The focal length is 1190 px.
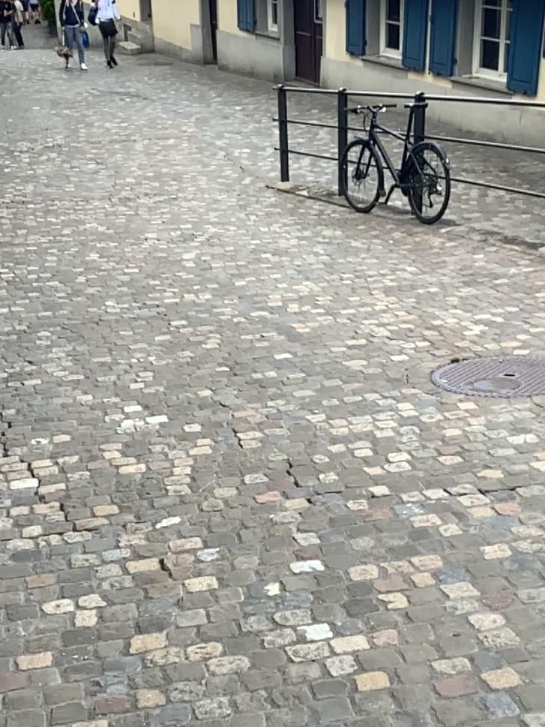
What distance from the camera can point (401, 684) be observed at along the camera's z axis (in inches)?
113

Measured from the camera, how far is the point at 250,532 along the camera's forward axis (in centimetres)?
387

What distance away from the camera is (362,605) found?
3.31 m

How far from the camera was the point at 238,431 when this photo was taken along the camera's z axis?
481 centimetres

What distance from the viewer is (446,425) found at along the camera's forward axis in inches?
188
